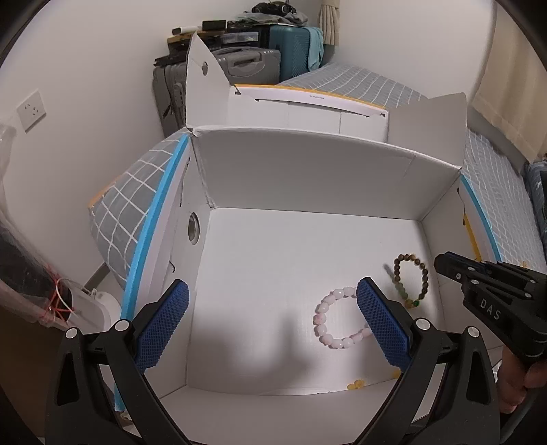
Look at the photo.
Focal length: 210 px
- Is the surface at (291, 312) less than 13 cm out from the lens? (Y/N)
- N
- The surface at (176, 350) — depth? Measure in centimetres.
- about 15.2 cm
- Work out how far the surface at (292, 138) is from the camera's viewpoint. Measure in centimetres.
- about 18.3 cm
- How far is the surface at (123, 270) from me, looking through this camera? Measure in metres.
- about 0.240 m
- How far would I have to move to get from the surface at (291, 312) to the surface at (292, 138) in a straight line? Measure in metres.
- about 0.174 m
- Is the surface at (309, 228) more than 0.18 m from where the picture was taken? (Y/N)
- Y
